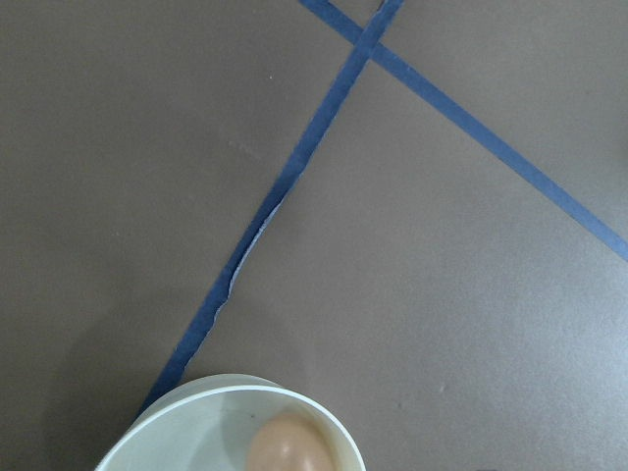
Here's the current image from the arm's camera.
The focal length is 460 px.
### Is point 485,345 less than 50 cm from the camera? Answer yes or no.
Yes.

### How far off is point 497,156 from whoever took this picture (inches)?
10.4 in, roughly.

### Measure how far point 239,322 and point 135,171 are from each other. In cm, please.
About 8.7 cm apart.

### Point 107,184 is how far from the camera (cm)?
Around 20.4 cm.

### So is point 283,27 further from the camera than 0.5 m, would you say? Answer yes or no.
No.

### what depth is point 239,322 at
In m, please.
The camera is 0.227 m from point 239,322.

